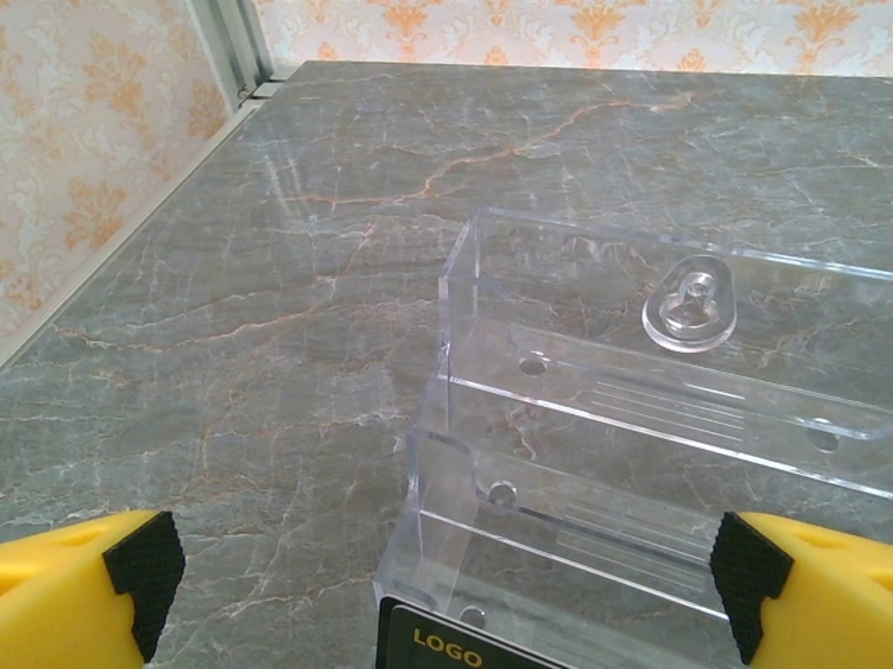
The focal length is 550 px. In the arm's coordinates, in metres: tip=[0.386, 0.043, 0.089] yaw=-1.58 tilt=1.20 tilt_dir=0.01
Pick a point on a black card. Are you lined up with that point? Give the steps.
Black card: pixel (416, 640)
Going straight down, the gripper lands at: (455, 594)
Offset right in the picture: about -0.008 m
Offset up in the picture: about -0.007 m
Picture right, in the arm's axes = (cos(yaw), sin(yaw)) = (cos(-1.58), sin(-1.58)) = (-0.009, -1.000)
Picture up, in the arm's axes = (-sin(yaw), cos(yaw)) = (1.000, -0.009)
Move = offset right * picture right + offset up * picture up = -0.008 * (-0.009, -1.000) + (-0.007) * (1.000, -0.009) = (-0.007, 0.008) m
Goal = tip + move = (0.386, 0.043) + (-0.007, 0.008) = (0.379, 0.051) m
Length of the move = sqrt((-0.007)^2 + 0.008^2) = 0.011 m
Lined up (within 0.02 m)? 0.011 < 0.02, so yes
